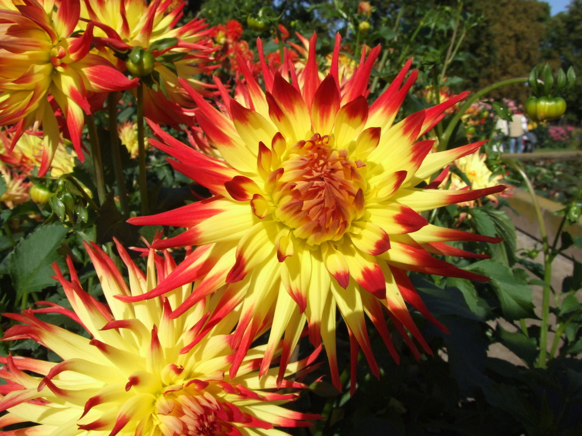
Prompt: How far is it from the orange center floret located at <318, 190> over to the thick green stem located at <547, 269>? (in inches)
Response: 11.4

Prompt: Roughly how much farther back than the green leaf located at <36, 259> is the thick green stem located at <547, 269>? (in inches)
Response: 5.5

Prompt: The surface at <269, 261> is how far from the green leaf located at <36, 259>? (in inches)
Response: 6.2

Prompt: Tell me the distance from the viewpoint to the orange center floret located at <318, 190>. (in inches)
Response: 10.1

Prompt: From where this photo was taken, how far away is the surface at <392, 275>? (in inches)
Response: 9.9

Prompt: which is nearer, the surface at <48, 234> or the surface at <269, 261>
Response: surface at <269, 261>

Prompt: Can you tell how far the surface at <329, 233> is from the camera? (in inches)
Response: 9.9

